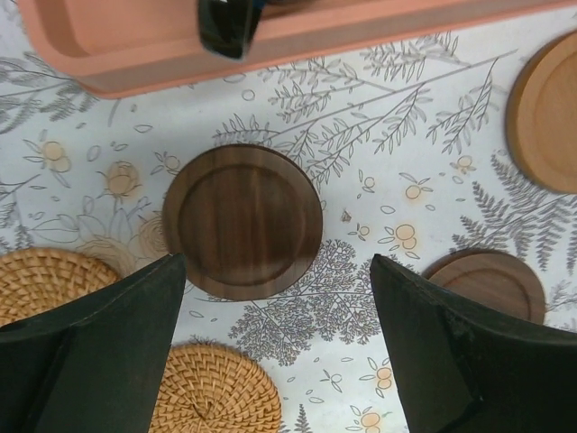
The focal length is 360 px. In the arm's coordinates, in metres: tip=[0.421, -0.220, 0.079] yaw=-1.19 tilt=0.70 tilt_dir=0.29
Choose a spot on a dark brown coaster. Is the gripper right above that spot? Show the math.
Dark brown coaster: at (243, 214)
Where the gripper would land: (272, 235)
Gap right in the picture ≈ -0.015 m
Gap up in the picture ≈ 0.013 m
Picture right, in the arm's axes = (cos(yaw), sin(yaw)) = (cos(-1.19), sin(-1.19)) = (0.372, -0.928)
Picture up, in the arm's axes = (-sin(yaw), cos(yaw)) = (0.928, 0.372)
Move = gap right · picture right + gap up · picture up = -0.015 · (0.372, -0.928) + 0.013 · (0.928, 0.372) = (0.006, 0.019) m
Target = tip + move = (0.421, -0.220) + (0.006, 0.019) = (0.427, -0.201) m
Length of the move = √(0.006² + 0.019²) = 0.01992 m
Lined up (within 0.02 m)? 0.01992 < 0.02, so yes
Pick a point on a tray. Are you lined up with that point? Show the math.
Tray: at (95, 42)
Where the gripper would land: (272, 235)
Gap right in the picture ≈ -0.084 m
Gap up in the picture ≈ 0.097 m
Picture right, in the arm's axes = (cos(yaw), sin(yaw)) = (cos(-1.19), sin(-1.19)) = (0.372, -0.928)
Picture up, in the arm's axes = (-sin(yaw), cos(yaw)) = (0.928, 0.372)
Move = gap right · picture right + gap up · picture up = -0.084 · (0.372, -0.928) + 0.097 · (0.928, 0.372) = (0.059, 0.114) m
Target = tip + move = (0.421, -0.220) + (0.059, 0.114) = (0.480, -0.106) m
Length of the move = √(0.059² + 0.114²) = 0.128 m
Lined up (within 0.02 m)? 0.128 ≥ 0.02, so no
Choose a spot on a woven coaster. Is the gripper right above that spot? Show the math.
Woven coaster: at (215, 390)
Where the gripper would land: (272, 235)
Gap right in the picture ≈ -0.036 m
Gap up in the picture ≈ -0.101 m
Picture right, in the arm's axes = (cos(yaw), sin(yaw)) = (cos(-1.19), sin(-1.19)) = (0.372, -0.928)
Picture up, in the arm's axes = (-sin(yaw), cos(yaw)) = (0.928, 0.372)
Move = gap right · picture right + gap up · picture up = -0.036 · (0.372, -0.928) + (-0.101) · (0.928, 0.372) = (-0.107, -0.004) m
Target = tip + move = (0.421, -0.220) + (-0.107, -0.004) = (0.314, -0.224) m
Length of the move = √((-0.107)² + (-0.004)²) = 0.107 m
Lined up (within 0.02 m)? 0.107 ≥ 0.02, so no
